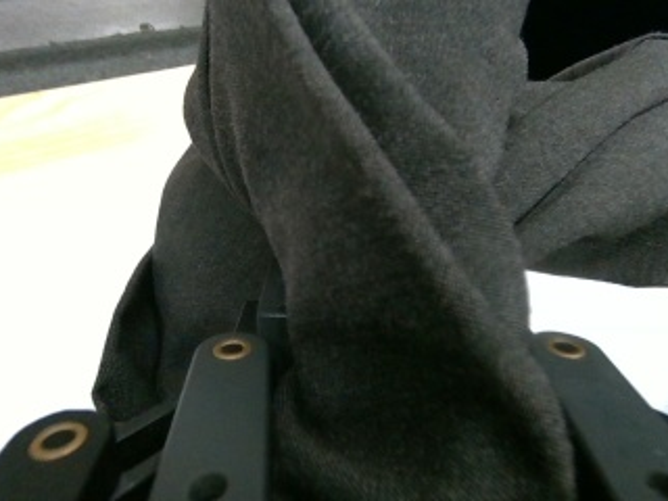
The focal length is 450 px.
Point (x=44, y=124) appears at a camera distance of 0.310m.
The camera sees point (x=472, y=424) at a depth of 0.061m.
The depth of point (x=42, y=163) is 0.289m.
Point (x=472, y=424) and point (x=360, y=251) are 0.028m apart.
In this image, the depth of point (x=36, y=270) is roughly 0.245m.
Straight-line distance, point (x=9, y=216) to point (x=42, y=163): 0.048m.
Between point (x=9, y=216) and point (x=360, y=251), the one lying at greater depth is point (x=9, y=216).
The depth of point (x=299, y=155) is 0.073m.
